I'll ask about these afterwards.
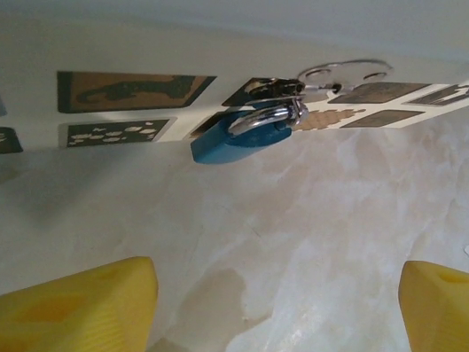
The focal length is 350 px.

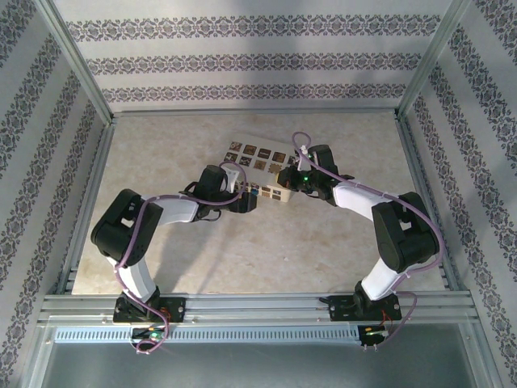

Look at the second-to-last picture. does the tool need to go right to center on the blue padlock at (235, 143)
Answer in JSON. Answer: {"estimate": false}
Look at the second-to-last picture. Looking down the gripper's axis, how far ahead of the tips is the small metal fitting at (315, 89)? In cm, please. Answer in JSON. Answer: {"estimate_cm": 1.5}
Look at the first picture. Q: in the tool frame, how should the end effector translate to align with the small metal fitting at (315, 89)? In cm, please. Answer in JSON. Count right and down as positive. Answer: {"right_cm": 0.9, "down_cm": -4.7}
